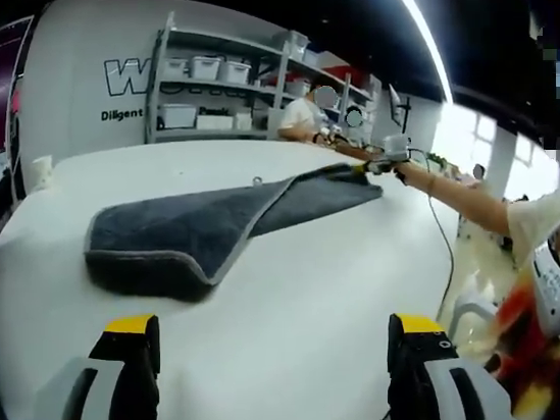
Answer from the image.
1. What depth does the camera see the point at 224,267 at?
Around 9.1 inches.
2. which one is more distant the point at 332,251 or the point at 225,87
The point at 225,87.
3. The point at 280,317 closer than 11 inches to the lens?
Yes.
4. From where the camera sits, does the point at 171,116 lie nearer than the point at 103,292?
No.
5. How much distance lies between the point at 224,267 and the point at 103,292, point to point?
Around 5.6 inches.
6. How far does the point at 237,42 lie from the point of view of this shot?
Around 74.0 inches.
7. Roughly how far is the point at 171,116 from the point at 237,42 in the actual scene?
Around 44.6 inches.
